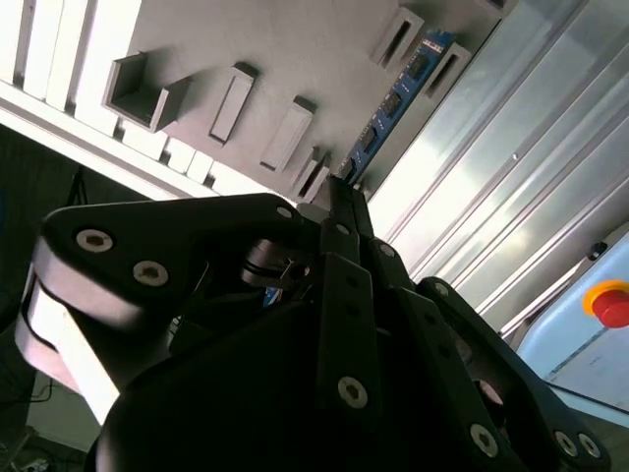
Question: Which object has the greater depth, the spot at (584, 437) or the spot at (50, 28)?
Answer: the spot at (50, 28)

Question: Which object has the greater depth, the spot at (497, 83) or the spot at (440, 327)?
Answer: the spot at (497, 83)

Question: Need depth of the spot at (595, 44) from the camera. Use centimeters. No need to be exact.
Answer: 25 cm

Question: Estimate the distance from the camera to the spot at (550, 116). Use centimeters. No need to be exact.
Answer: 28 cm

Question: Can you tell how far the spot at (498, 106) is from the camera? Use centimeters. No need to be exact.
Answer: 28 cm

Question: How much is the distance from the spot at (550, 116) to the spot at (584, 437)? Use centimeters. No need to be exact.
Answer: 26 cm

